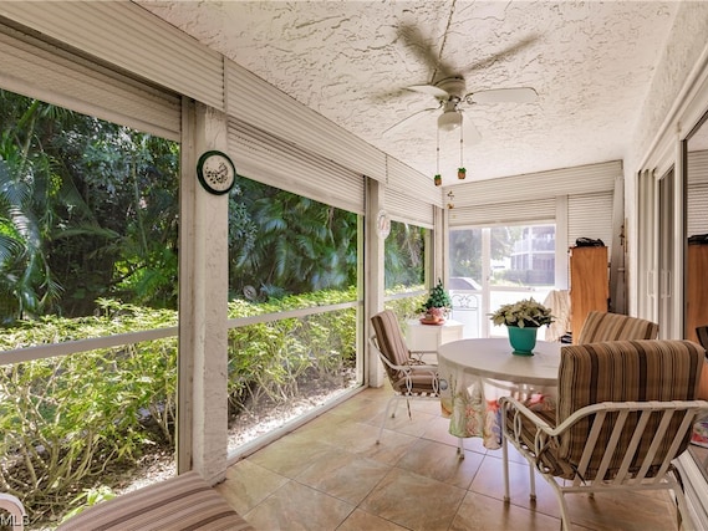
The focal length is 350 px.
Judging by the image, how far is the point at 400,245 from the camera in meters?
4.56

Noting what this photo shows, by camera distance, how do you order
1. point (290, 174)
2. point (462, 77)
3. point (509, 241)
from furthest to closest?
point (509, 241) > point (290, 174) > point (462, 77)

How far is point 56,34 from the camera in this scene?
141cm

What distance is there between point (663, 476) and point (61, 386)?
2698mm

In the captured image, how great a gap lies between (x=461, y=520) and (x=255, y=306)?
180 centimetres

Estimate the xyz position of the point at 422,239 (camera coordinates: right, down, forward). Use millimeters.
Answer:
(1001, -388, 5120)

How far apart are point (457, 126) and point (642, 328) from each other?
1.61 meters

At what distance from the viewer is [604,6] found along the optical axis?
5.54 feet

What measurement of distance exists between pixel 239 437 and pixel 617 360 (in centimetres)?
232

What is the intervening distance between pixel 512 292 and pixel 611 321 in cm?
269

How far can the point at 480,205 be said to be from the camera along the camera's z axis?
5074 millimetres

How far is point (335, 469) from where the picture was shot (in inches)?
88.1

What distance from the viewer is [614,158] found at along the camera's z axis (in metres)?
3.99

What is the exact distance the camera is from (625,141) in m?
3.42

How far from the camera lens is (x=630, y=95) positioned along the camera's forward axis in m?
2.54

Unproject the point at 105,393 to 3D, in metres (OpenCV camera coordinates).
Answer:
(-1.28, 0.66, 1.75)

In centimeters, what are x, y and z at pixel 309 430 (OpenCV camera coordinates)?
(-37, 134, 280)

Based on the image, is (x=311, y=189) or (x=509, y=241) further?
(x=509, y=241)

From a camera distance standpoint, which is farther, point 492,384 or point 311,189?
point 311,189

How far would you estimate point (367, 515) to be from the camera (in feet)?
5.99

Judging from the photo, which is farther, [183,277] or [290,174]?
[290,174]

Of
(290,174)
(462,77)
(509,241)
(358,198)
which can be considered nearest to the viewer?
(462,77)

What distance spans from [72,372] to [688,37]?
3253 millimetres
